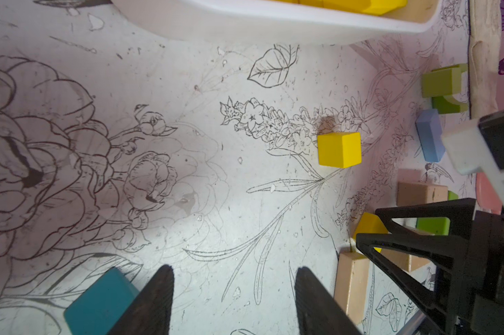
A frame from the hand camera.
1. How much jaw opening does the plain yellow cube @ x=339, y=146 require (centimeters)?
3.4 cm
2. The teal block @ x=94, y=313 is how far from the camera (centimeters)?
11.4 cm
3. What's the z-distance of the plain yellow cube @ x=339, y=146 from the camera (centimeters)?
18.5 cm
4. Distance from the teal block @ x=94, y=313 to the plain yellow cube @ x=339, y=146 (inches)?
7.4 in
